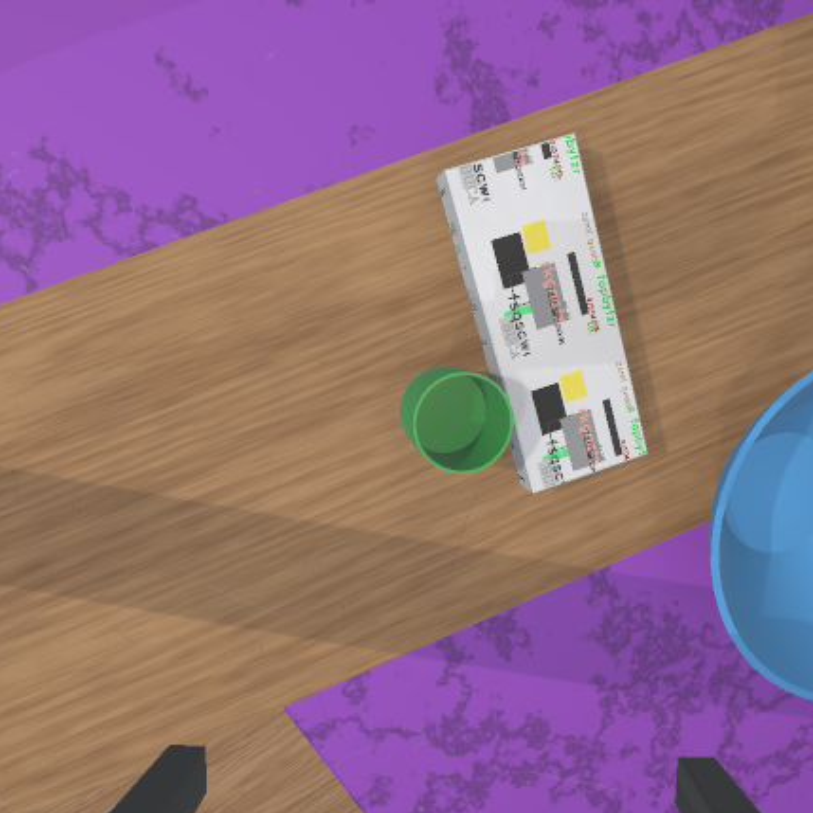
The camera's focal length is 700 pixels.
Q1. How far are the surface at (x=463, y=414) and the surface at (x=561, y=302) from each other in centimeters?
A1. 6

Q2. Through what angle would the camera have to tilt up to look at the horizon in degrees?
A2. 79

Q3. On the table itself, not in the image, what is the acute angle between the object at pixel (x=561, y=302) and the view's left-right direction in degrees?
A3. 73

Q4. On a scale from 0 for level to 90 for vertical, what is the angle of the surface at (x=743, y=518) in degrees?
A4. 0

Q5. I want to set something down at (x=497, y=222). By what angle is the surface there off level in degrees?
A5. 0

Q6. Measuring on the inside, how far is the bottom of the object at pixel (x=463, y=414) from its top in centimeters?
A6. 4

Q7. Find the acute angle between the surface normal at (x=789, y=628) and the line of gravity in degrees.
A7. 56

